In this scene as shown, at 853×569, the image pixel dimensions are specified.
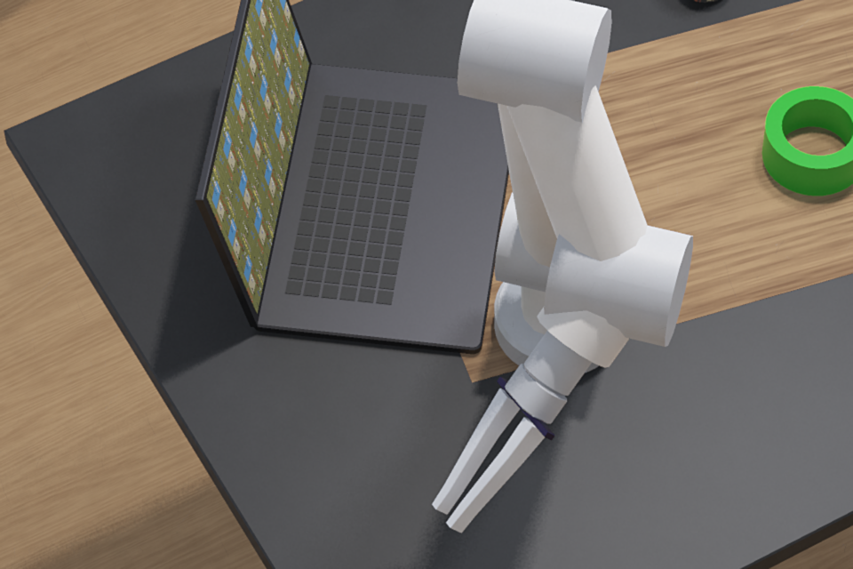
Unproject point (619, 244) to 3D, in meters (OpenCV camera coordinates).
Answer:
(0.166, -0.035, 2.632)

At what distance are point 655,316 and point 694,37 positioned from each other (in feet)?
2.627

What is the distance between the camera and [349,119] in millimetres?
3293

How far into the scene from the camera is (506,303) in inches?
123.04

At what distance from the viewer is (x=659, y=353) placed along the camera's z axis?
3.130 metres

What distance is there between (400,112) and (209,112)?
208mm

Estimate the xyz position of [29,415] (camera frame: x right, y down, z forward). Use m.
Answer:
(-0.540, 0.178, 4.171)

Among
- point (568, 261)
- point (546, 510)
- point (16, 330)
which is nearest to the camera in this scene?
point (568, 261)

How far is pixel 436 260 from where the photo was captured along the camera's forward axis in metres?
3.185

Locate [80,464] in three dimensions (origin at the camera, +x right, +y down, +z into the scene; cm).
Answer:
(-46.6, 24.2, 412.5)

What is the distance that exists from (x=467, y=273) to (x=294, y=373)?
21.2 centimetres

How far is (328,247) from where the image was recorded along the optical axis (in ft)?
10.490

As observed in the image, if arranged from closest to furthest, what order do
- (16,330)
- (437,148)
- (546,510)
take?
(546,510)
(437,148)
(16,330)

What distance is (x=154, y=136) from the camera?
10.831ft

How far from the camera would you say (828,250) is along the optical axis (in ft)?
10.499

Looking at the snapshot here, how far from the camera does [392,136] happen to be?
327.9 centimetres

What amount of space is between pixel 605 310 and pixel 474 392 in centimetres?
48.2

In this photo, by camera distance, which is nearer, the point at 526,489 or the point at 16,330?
the point at 526,489

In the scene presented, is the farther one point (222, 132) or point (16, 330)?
point (16, 330)

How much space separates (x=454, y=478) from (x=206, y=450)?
0.420 meters

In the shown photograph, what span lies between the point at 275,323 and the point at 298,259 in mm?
83

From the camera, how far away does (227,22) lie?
456.5 cm

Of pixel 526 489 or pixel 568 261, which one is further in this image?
pixel 526 489
